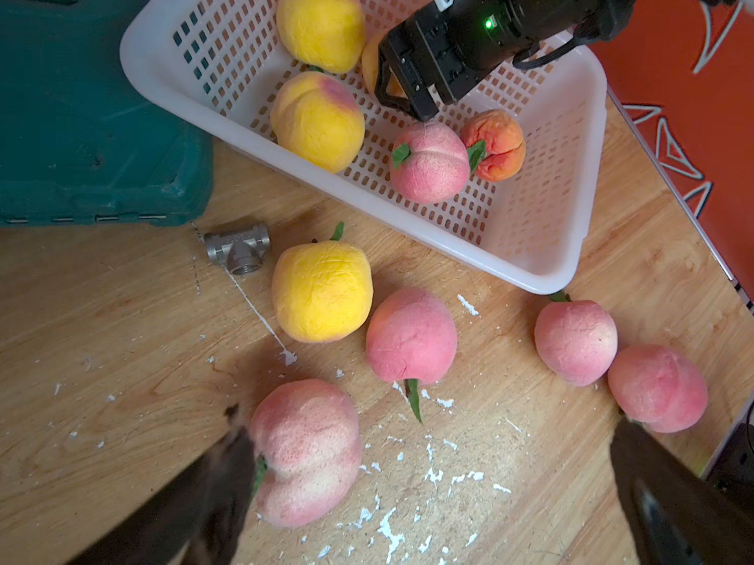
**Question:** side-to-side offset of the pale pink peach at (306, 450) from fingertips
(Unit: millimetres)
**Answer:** left 73 millimetres

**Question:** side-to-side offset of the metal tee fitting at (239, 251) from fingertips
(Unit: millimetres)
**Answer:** left 151 millimetres

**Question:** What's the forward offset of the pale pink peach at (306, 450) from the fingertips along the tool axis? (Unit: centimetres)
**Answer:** 7.9 centimetres

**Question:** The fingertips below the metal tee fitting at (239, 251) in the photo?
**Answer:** yes

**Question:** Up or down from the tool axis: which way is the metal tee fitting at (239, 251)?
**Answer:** down

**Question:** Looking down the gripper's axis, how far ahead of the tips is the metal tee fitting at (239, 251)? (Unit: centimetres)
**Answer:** 19.1 centimetres

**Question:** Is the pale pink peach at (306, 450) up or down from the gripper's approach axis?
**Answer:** down

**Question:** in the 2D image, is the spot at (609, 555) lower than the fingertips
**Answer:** yes

